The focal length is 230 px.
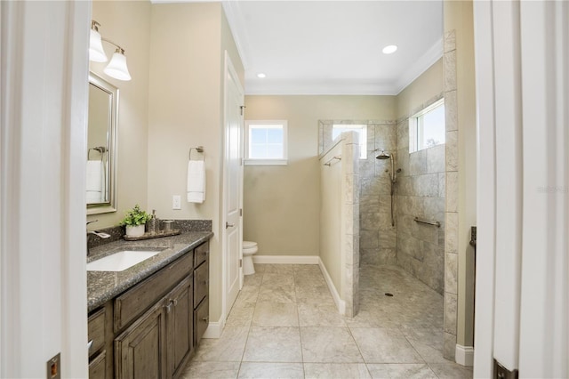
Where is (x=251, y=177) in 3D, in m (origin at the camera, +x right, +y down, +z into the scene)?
(-0.55, -0.20, 3.85)

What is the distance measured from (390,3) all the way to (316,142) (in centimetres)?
198

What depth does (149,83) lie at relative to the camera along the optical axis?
1.99 meters

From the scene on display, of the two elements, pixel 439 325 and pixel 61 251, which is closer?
pixel 61 251

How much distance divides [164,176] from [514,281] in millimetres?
2159

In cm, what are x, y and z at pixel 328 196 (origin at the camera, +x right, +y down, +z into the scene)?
(58, 9, 307)

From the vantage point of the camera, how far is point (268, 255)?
3.85 meters

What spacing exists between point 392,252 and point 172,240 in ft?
11.1

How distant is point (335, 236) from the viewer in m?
2.65

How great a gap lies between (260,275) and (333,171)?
1.82 m

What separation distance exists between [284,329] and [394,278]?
76.7 inches

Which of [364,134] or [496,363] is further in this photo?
[364,134]

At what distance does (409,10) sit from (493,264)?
2.78 meters

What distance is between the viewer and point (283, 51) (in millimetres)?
2904

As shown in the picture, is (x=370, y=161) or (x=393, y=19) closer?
(x=393, y=19)

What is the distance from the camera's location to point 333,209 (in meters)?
2.75

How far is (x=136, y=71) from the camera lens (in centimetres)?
185

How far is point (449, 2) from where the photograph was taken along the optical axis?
1720 millimetres

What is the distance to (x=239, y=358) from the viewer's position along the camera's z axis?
1707 millimetres

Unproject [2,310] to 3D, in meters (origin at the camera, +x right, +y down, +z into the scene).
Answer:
(-0.35, 0.15, 0.29)

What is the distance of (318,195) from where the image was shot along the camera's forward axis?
3.83m

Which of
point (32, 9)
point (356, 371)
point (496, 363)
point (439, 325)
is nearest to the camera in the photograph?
point (32, 9)

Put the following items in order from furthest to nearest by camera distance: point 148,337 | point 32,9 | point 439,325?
point 439,325
point 148,337
point 32,9
